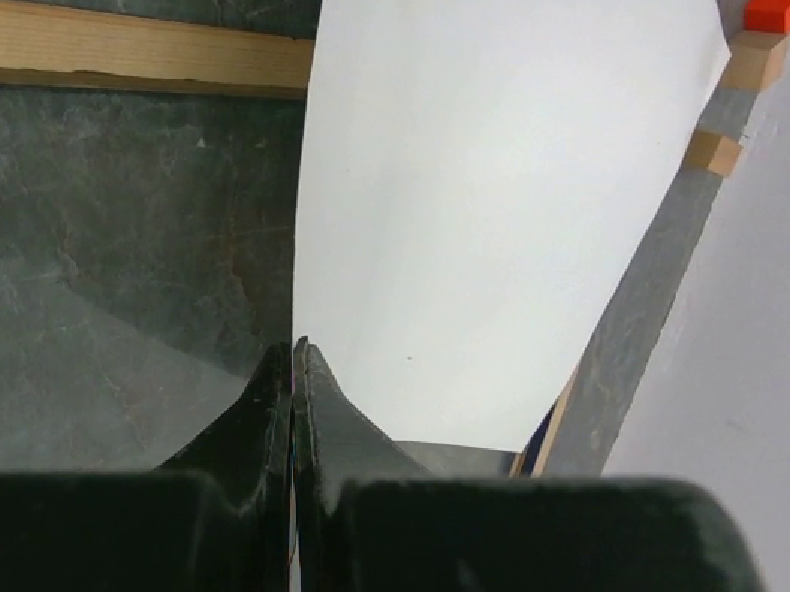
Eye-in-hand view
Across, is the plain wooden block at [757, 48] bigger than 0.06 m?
no
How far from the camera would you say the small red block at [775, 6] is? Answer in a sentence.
I'd estimate 0.423 m.
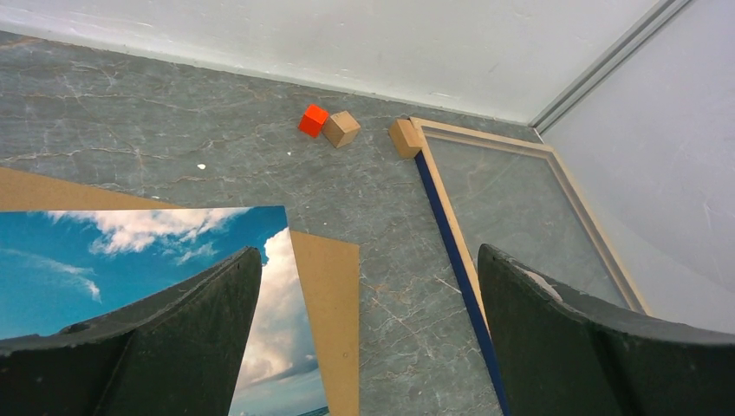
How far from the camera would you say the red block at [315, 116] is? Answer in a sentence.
I'd estimate 0.450 m.
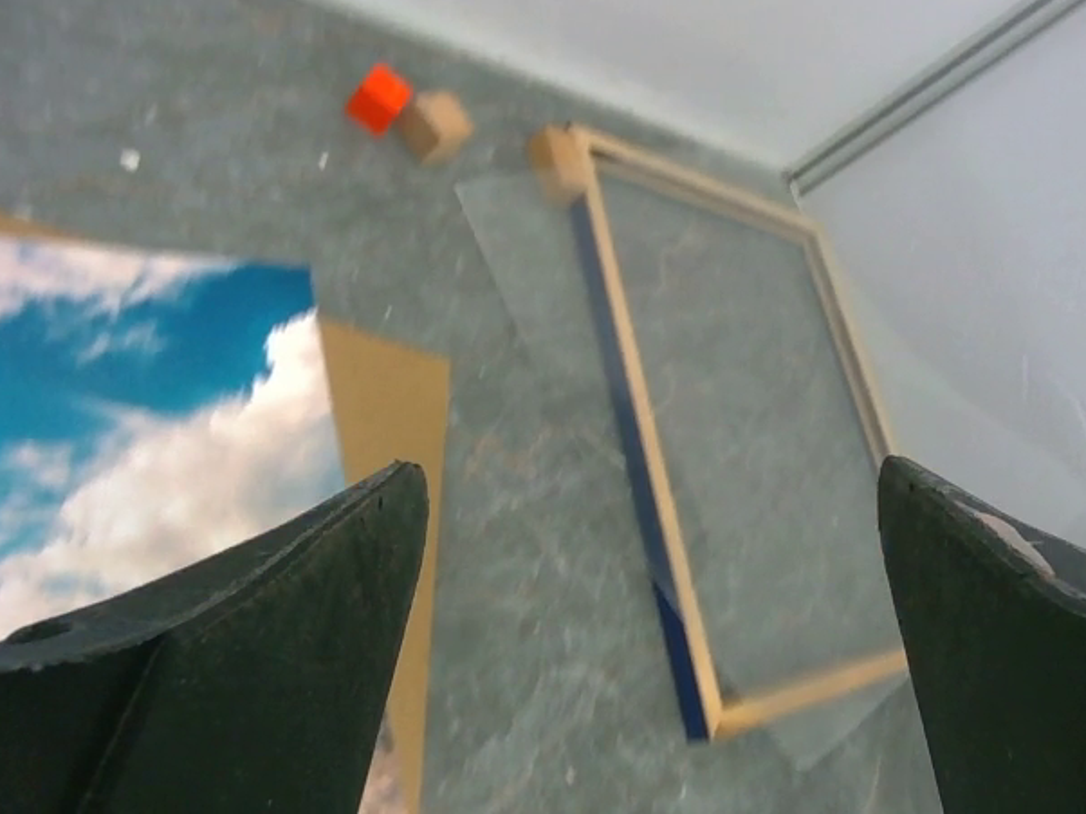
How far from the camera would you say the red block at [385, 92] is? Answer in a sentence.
I'd estimate 0.461 m.
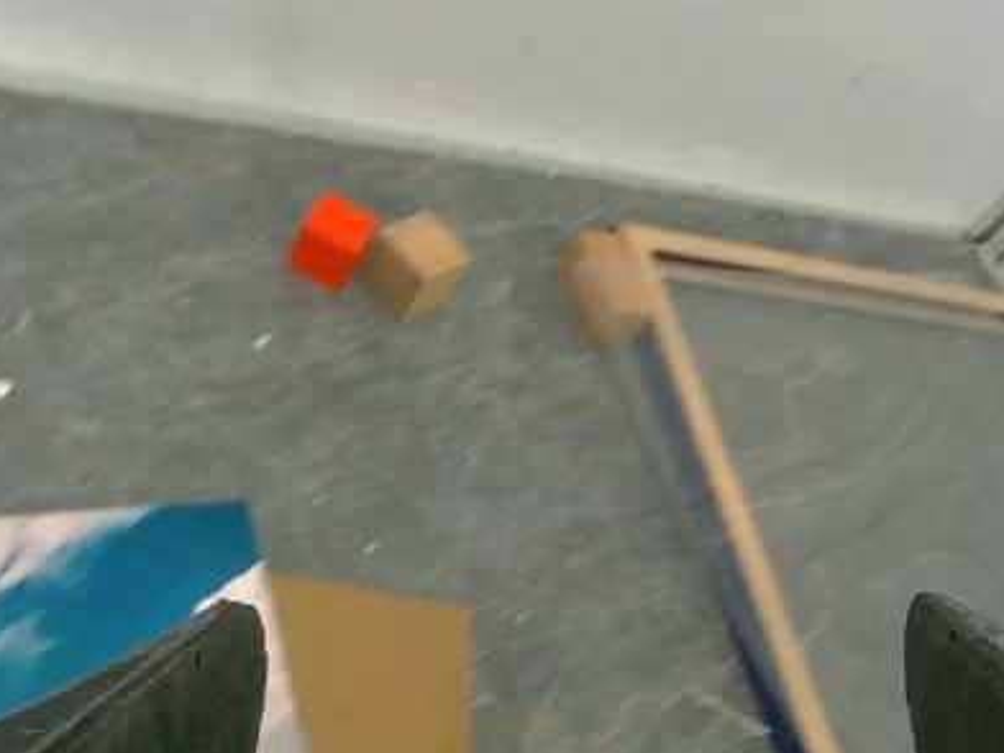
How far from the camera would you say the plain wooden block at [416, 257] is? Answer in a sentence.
I'd estimate 0.460 m.
